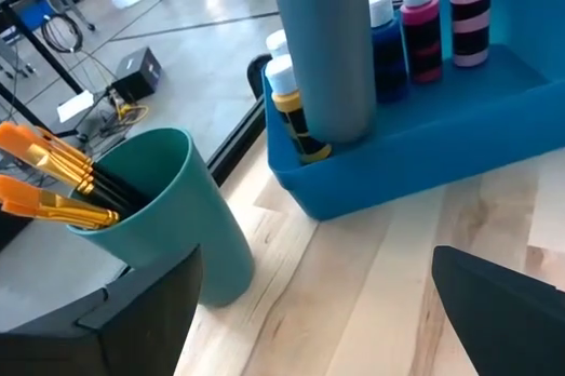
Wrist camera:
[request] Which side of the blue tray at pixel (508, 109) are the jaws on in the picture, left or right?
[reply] left
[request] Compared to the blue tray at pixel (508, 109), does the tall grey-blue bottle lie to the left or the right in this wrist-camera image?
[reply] left
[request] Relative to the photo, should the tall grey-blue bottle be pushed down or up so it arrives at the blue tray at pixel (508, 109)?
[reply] down
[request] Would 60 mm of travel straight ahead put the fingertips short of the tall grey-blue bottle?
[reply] Yes
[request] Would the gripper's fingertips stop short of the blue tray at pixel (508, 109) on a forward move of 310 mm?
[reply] No
